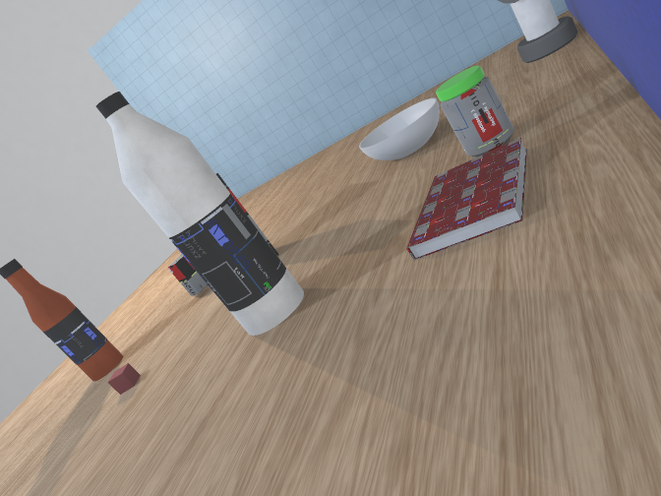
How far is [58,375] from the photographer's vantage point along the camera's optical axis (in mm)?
1070

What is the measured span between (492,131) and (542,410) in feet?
1.51

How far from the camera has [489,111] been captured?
660mm

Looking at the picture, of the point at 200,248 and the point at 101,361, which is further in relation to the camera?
the point at 101,361

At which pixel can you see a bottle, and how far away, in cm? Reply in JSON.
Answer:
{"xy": [201, 217], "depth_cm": 57.5}

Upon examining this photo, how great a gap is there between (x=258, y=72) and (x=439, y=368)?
125.6 cm

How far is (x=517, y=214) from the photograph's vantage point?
48.3 centimetres

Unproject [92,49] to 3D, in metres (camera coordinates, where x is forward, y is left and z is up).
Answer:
(1.562, 0.703, 0.589)

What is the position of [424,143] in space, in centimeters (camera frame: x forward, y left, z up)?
(90.1, -16.7, 18.6)

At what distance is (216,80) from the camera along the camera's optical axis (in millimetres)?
1500

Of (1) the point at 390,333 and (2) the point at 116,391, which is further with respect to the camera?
(2) the point at 116,391

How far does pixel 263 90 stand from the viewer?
4.842 feet

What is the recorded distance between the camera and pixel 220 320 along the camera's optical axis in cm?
76.2

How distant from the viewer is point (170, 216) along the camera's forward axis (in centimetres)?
57.2

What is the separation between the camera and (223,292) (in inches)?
24.08

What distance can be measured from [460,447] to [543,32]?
2.859ft

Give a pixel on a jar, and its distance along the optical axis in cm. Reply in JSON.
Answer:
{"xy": [475, 111], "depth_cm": 65.9}

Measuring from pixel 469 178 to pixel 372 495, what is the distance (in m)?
0.40

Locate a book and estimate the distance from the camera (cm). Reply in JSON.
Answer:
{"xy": [472, 200], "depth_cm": 54.6}

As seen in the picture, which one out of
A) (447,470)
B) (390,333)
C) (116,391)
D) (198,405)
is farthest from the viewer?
(116,391)
